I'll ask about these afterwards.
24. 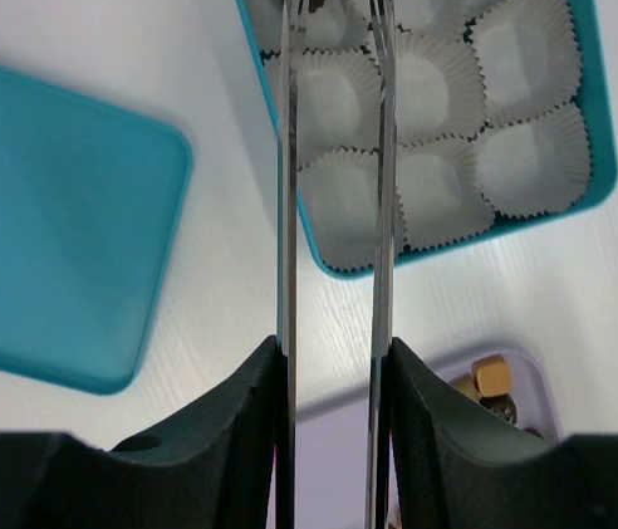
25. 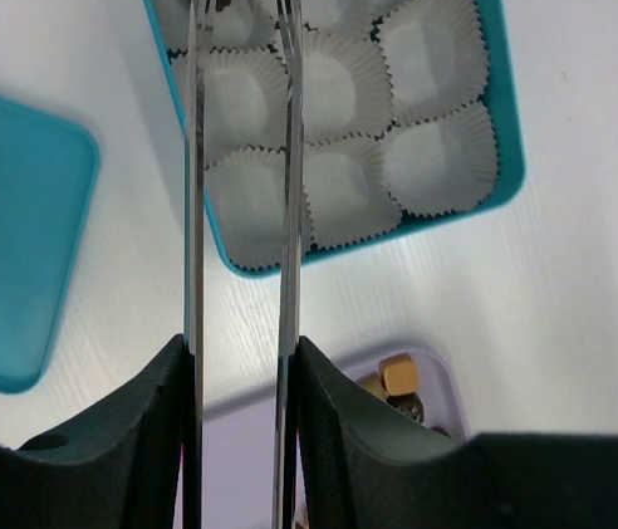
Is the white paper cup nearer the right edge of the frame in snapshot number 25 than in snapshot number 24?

No

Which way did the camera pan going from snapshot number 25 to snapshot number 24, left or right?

Left

